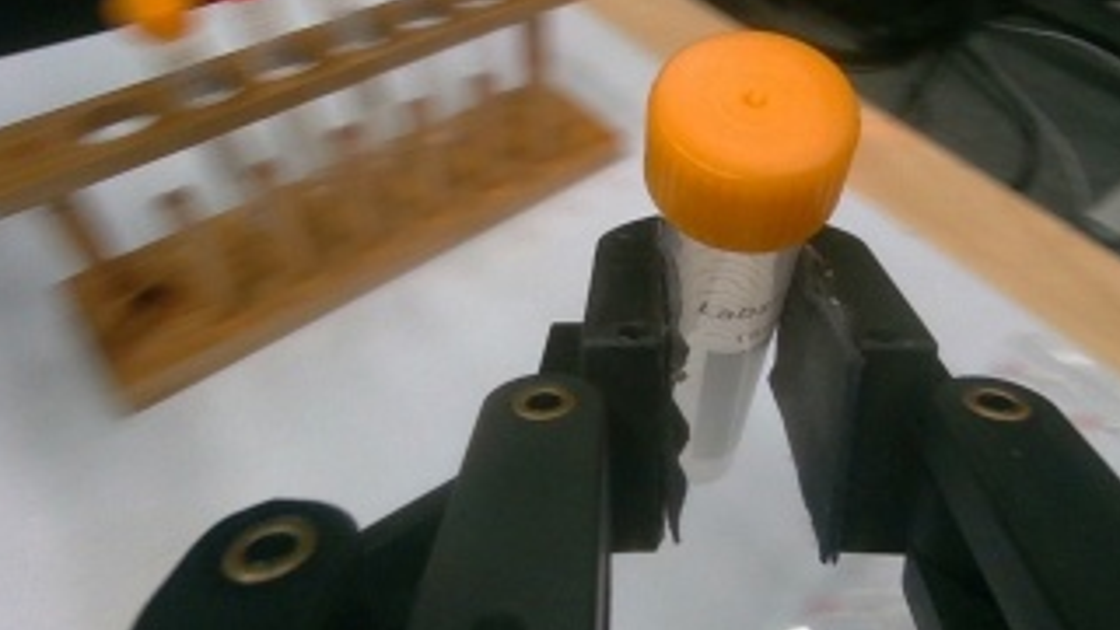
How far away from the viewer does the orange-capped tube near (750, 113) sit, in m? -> 0.064 meters
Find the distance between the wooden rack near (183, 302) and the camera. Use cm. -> 29.4 centimeters
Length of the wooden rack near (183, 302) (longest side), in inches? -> 8.6 inches
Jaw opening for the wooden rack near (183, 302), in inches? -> 4.0 inches
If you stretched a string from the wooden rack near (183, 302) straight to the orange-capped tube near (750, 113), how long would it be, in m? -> 0.300 meters
